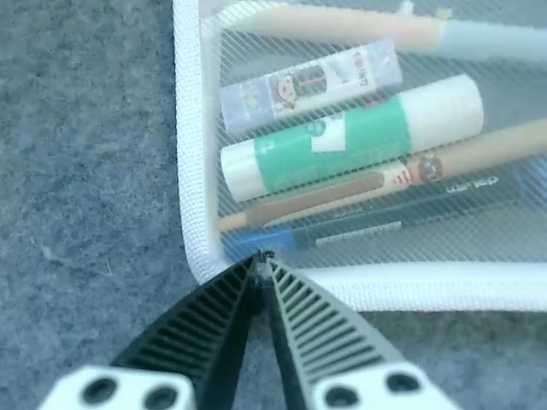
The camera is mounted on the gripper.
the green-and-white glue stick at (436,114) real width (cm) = 2.1
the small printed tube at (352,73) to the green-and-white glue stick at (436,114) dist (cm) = 3.3
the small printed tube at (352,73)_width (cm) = 1.8
